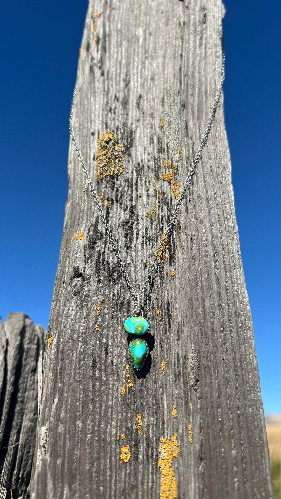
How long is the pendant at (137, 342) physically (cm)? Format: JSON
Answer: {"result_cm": 3.0}
